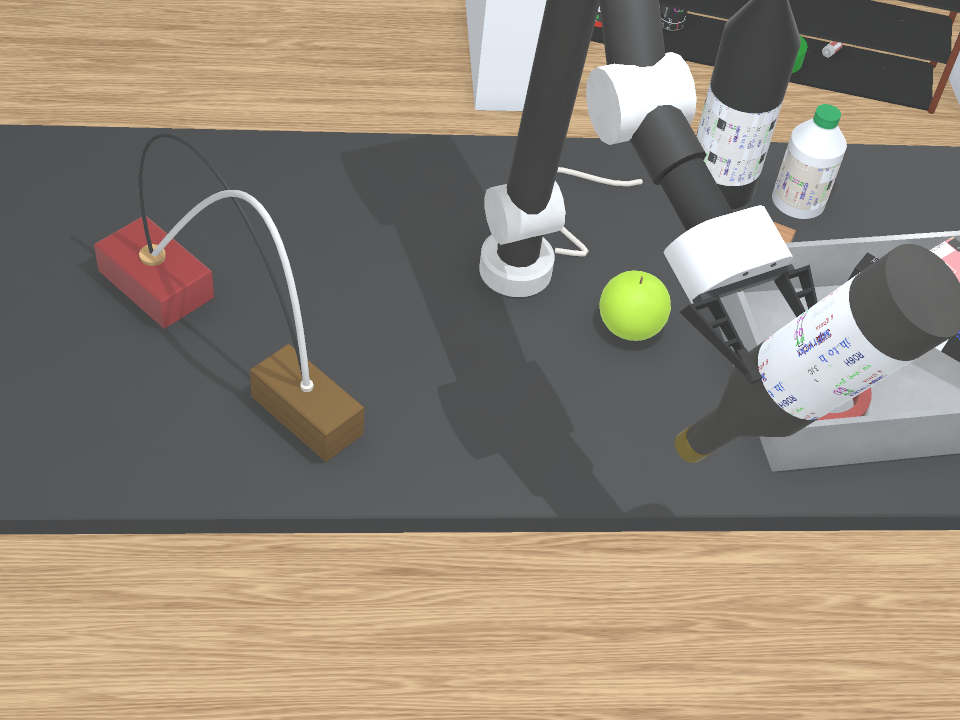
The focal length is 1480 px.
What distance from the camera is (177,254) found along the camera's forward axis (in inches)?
64.43

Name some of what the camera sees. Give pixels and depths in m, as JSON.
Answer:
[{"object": "bottle", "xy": [810, 165], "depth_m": 1.762}]

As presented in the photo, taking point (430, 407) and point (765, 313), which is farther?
point (765, 313)

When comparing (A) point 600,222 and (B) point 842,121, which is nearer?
(A) point 600,222

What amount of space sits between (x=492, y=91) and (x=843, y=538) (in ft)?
4.12

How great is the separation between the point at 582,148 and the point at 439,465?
0.54m

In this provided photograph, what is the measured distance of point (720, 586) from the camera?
252.5 centimetres

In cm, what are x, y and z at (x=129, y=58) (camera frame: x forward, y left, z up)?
(328.5, 78.0, 67.1)

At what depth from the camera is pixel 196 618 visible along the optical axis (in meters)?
2.40

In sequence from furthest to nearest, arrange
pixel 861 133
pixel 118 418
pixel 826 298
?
pixel 861 133
pixel 118 418
pixel 826 298

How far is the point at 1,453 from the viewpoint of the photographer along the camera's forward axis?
1.50 m

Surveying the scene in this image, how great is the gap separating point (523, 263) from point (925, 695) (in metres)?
1.21

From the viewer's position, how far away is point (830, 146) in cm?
174.8

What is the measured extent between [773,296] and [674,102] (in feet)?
1.85

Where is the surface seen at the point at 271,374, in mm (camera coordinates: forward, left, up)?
(1535, 217, -15)

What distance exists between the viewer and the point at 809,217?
71.90 inches

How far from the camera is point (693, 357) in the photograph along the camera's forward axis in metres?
1.67

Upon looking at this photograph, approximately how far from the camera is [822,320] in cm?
110.5
